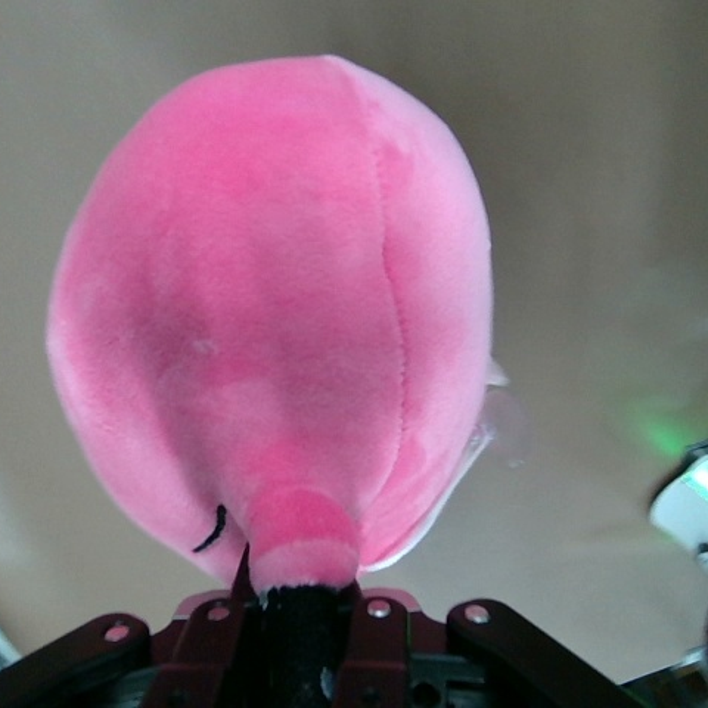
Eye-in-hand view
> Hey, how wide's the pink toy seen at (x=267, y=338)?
11.8cm.
